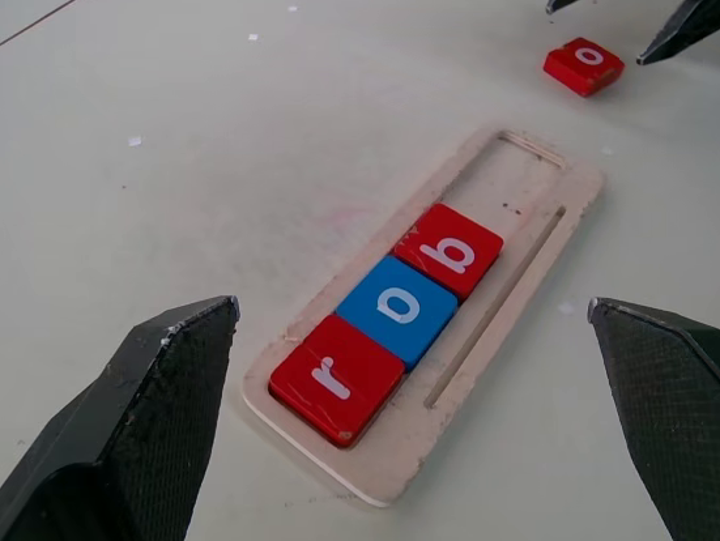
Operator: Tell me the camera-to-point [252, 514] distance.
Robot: 5.5 in
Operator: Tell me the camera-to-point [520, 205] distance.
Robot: 8.3 in
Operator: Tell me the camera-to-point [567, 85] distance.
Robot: 10.4 in
